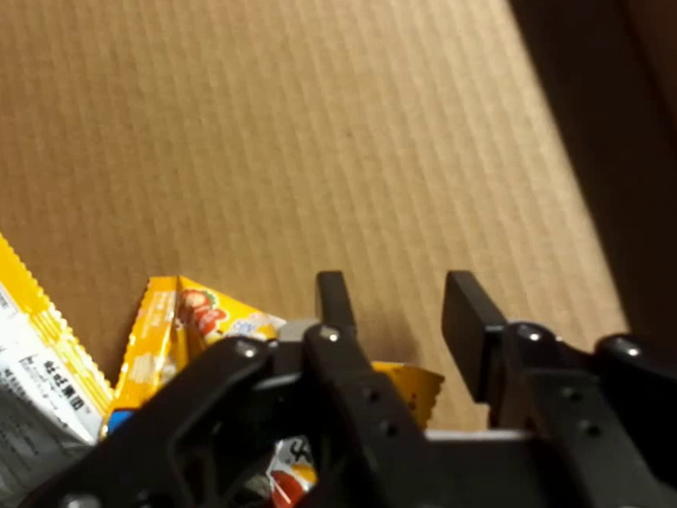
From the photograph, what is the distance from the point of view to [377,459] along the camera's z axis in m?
0.08

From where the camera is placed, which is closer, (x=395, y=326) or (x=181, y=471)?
(x=181, y=471)

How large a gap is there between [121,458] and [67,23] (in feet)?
0.66

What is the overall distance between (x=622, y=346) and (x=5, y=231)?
0.21m

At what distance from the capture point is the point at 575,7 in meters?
0.21

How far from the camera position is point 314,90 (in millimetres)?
210

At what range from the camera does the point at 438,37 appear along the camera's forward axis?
0.688 ft

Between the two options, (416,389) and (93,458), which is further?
(416,389)

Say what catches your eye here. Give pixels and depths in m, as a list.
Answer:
- patterned yellow-orange sachet (197, 325): 0.181 m

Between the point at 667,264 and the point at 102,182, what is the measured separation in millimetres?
198

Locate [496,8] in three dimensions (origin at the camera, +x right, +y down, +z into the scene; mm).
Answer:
(56, -88, 210)

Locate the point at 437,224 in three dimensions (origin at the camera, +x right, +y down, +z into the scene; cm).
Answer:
(3.4, -1.0, 19.9)

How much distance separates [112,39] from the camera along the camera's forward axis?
220 mm

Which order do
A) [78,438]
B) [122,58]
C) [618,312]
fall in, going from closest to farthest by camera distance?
[78,438]
[618,312]
[122,58]

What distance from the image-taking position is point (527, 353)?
0.405 ft

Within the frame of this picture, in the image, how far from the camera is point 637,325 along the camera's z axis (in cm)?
19.0

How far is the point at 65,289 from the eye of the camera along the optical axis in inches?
8.09

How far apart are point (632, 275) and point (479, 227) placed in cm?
5.0
